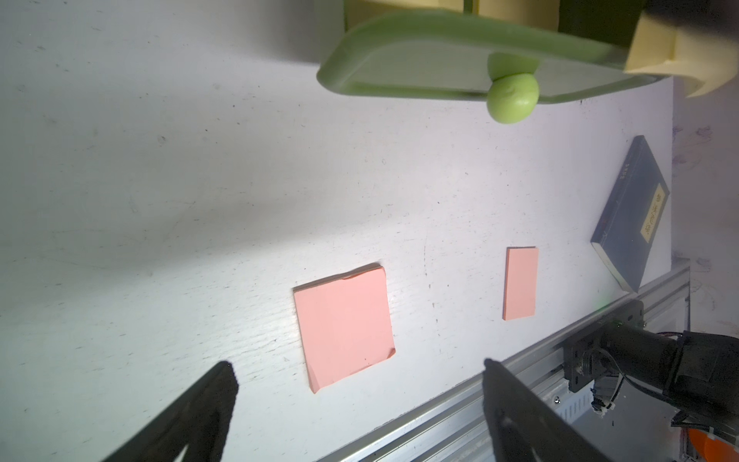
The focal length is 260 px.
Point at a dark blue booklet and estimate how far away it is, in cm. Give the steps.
Pixel: (622, 239)
Opposite edges: (612, 274), (650, 150)
Apparent size = √((650 - 612)² + (274 - 150)²) = 130 px
Physical size ≈ 19.6 cm
Depth = focal length · physical size / apparent size = 260 · 19.6 / 130 = 39.2 cm
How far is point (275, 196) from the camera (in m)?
0.187
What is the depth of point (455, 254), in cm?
26.1
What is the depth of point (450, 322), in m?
0.264
